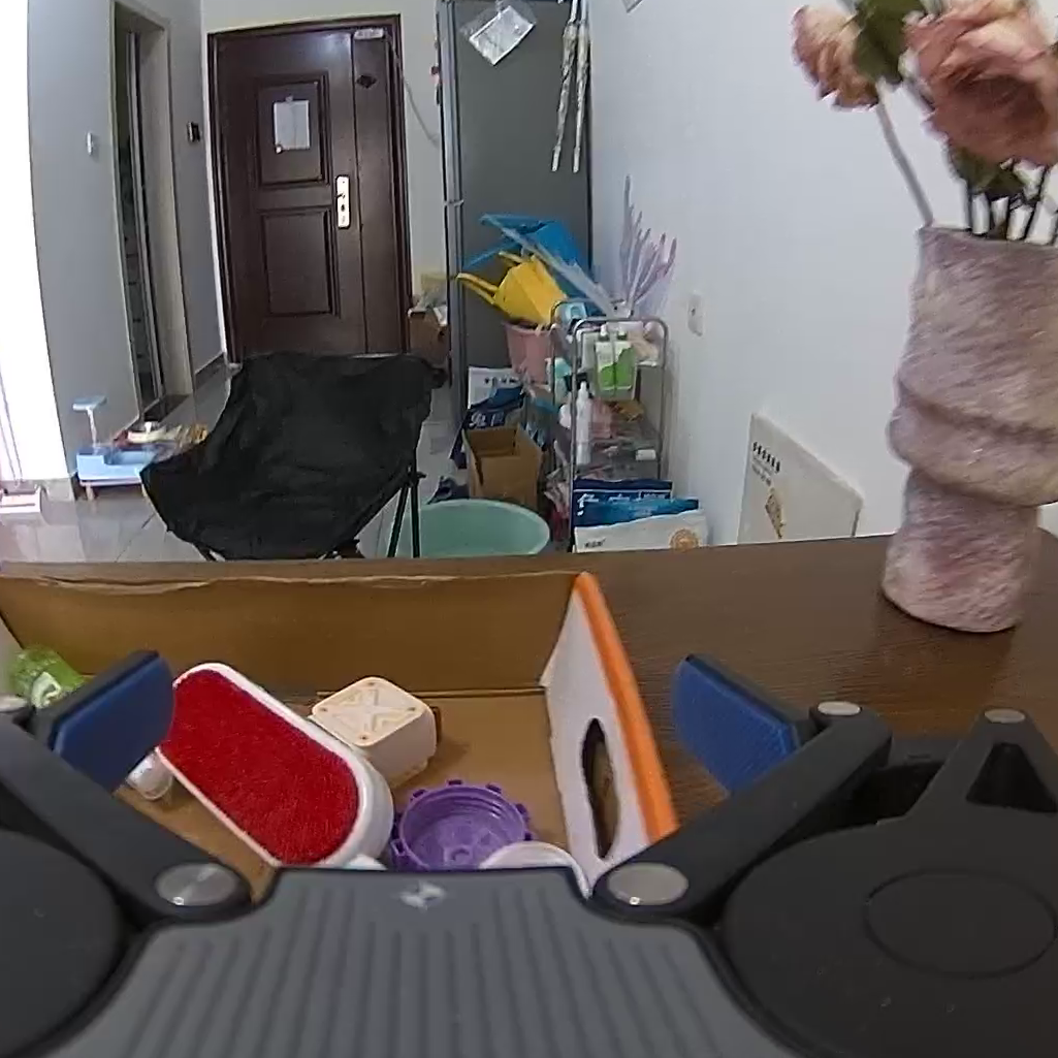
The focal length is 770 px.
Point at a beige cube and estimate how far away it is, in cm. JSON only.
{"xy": [375, 725], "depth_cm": 31.2}
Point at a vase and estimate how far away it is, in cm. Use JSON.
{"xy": [982, 436], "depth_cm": 34.8}
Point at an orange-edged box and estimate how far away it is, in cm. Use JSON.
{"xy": [605, 663], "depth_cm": 29.3}
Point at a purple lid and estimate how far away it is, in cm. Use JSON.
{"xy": [460, 828], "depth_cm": 27.2}
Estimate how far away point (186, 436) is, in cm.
313.2
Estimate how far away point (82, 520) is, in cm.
251.1
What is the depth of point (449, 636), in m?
0.369
